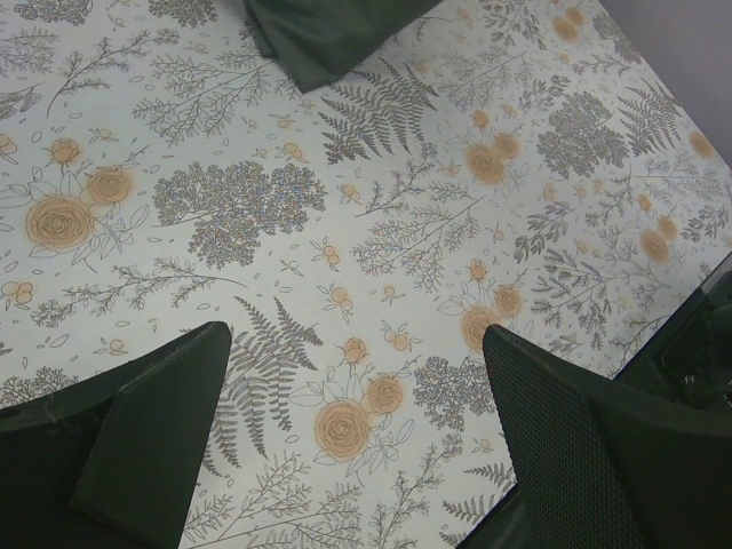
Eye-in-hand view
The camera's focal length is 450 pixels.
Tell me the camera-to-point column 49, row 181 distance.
approximately 303 millimeters
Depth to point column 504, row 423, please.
approximately 127 millimeters
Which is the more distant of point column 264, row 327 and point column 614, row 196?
point column 614, row 196
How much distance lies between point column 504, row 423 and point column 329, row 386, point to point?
approximately 206 millimeters
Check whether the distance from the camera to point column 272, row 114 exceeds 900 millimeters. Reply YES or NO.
NO
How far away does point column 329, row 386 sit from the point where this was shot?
approximately 321 millimeters
